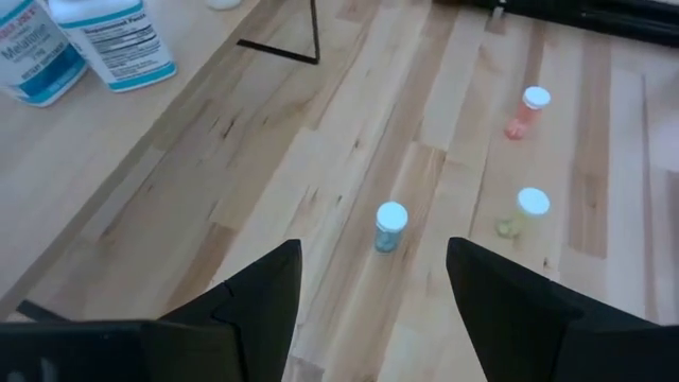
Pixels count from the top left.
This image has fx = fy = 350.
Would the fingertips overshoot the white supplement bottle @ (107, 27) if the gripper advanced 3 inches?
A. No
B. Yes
A
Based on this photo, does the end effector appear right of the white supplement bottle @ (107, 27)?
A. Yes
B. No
A
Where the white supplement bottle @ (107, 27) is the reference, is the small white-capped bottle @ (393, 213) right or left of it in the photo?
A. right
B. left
A
